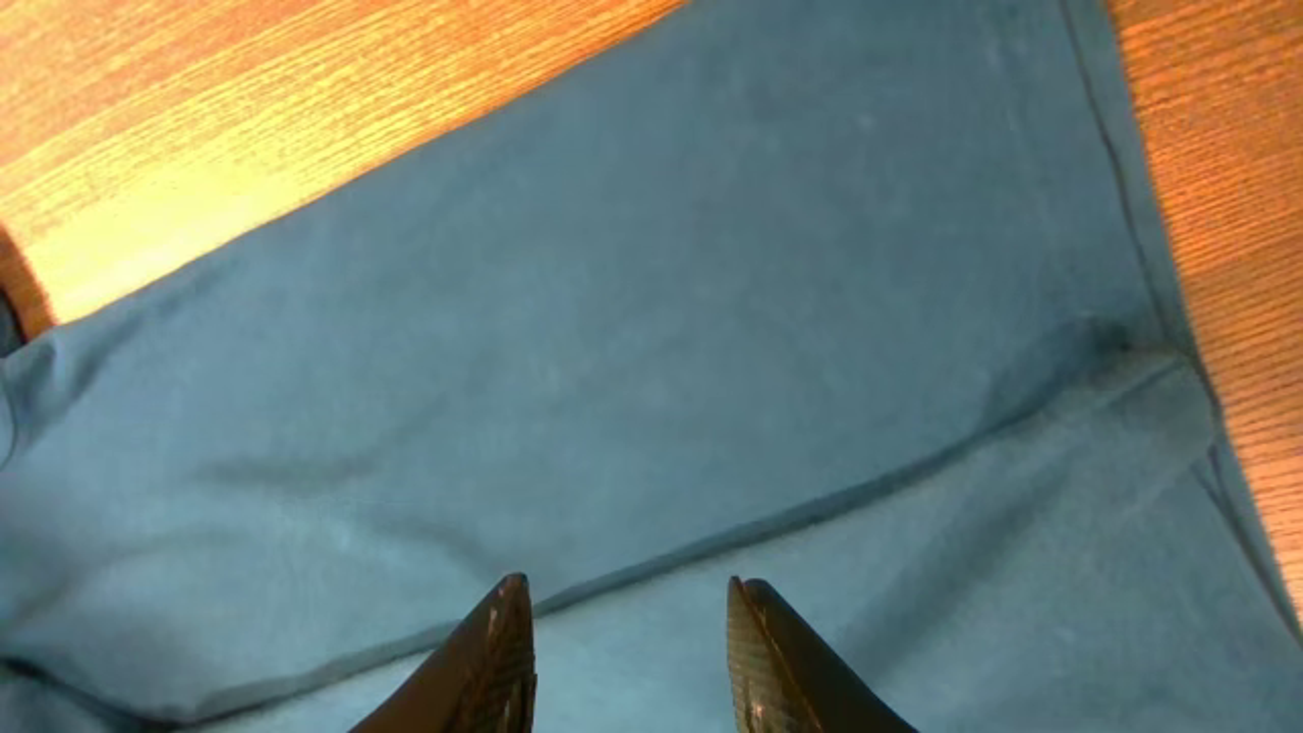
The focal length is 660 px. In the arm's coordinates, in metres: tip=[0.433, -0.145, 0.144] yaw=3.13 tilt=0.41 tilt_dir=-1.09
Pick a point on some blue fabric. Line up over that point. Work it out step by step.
Blue fabric: at (632, 334)
Where the gripper would land: (730, 430)
Error right in the image ≈ -0.037 m
Error up in the image ≈ 0.035 m
Image right, in the arm's axes = (cos(yaw), sin(yaw)) = (cos(3.13), sin(3.13)) = (-1.000, 0.012)
Image up, in the arm's axes = (-sin(yaw), cos(yaw)) = (-0.012, -1.000)
Move = error right × image right + error up × image up = -0.037 × (-1.000, 0.012) + 0.035 × (-0.012, -1.000) = (0.037, -0.035) m
Target = tip + move = (0.433, -0.145) + (0.037, -0.035) = (0.470, -0.180) m
Distance to move = √(0.037² + (-0.035)²) = 0.051 m
Lined up before moving (within 0.02 m)? 0.051 ≥ 0.02, so no
